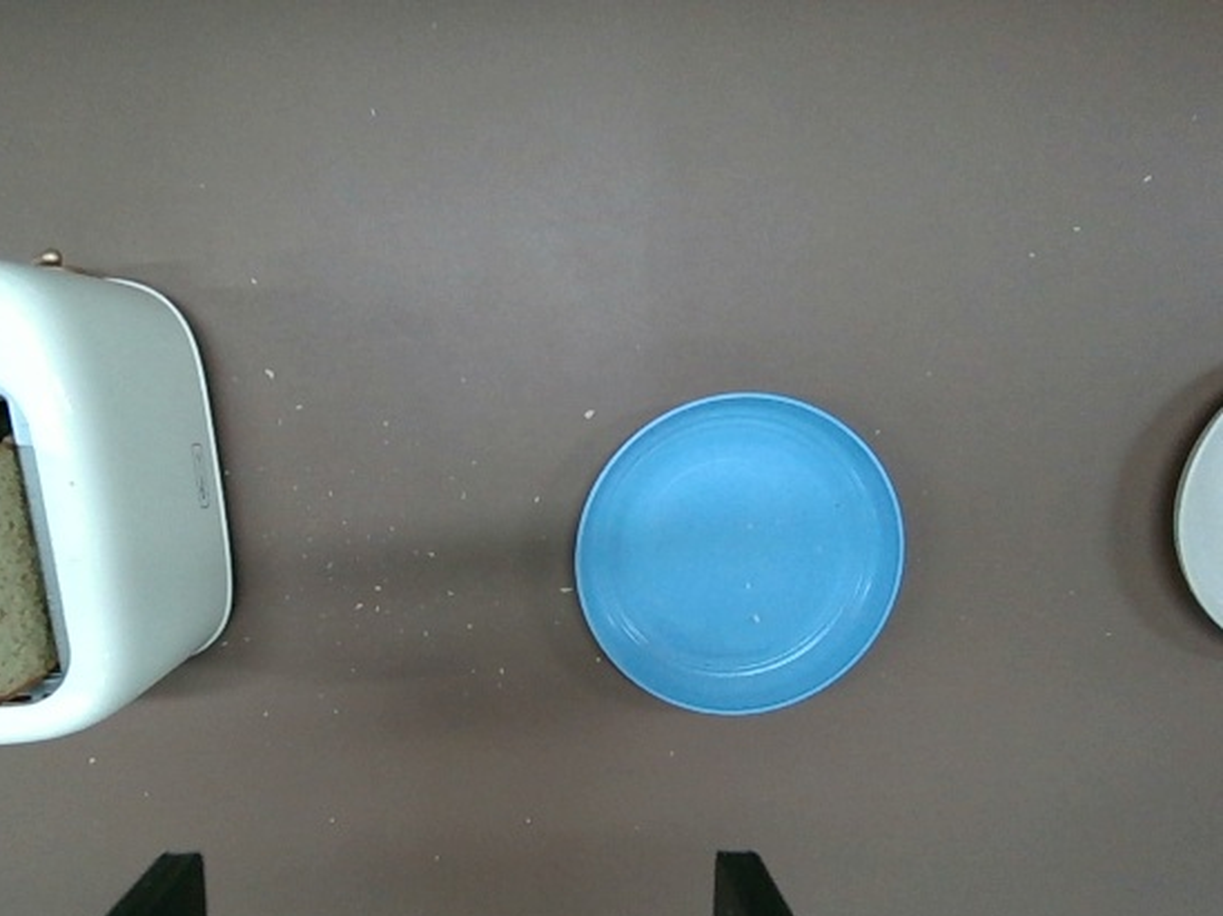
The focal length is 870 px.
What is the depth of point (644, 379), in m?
0.53
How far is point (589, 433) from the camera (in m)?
0.53
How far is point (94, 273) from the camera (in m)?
0.52
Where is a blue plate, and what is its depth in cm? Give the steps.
Location: (740, 551)
Edges: (578, 554), (903, 554)
Size in the image = 903 - 578 = 325 px
True size ~ 19.8 cm
Distance = focal length * true size / size in the image = 870 * 19.8 / 325 = 53.0 cm
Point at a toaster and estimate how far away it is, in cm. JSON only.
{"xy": [76, 366], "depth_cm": 38.2}
